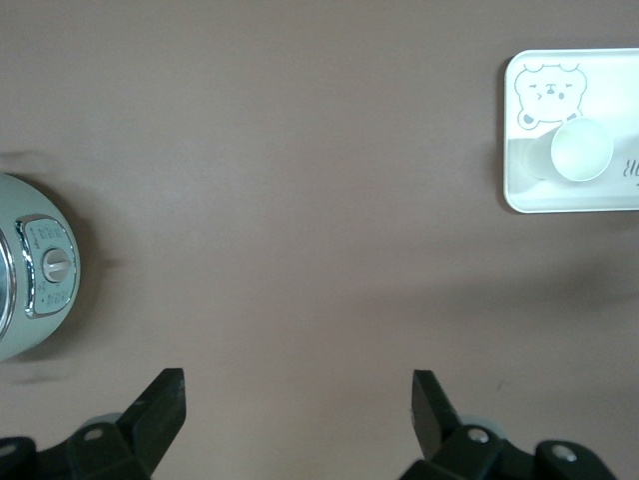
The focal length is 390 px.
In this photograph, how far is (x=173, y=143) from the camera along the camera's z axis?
53.0cm

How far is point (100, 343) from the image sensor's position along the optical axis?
0.551m

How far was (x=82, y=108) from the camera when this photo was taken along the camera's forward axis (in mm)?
523

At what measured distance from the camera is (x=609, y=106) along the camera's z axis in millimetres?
543

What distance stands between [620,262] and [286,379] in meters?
0.520

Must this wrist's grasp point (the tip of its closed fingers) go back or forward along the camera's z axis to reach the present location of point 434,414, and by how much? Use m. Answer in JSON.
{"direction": "back", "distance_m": 0.046}

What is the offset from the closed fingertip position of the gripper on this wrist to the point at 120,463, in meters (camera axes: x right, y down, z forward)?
(-0.036, -0.013, -0.077)

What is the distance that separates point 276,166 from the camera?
0.537 metres

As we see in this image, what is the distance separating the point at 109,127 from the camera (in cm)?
52.6

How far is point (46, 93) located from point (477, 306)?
2.199ft

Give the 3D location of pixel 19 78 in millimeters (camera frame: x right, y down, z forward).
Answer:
(-408, -223, 517)

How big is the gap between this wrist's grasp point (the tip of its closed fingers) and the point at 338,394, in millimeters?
435

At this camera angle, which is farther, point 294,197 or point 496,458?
point 294,197

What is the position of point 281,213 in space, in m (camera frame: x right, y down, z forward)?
(-0.058, -0.043, 0.543)

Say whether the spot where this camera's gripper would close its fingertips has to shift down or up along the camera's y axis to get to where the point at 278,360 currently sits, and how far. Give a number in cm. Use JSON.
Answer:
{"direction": "down", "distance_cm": 10.6}

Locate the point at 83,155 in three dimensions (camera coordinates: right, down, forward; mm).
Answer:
(-329, -122, 528)

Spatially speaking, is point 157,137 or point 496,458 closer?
point 496,458

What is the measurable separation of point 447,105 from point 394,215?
16.9 cm

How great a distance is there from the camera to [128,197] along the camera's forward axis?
1.755 feet

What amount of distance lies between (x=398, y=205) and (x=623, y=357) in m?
0.412

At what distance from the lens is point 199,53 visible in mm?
521

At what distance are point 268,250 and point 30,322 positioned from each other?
29.2cm

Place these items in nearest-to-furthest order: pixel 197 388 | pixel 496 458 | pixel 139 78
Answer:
pixel 496 458 → pixel 139 78 → pixel 197 388

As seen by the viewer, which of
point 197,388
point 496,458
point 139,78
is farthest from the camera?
point 197,388

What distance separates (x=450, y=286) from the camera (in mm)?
559

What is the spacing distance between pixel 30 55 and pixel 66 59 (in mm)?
46
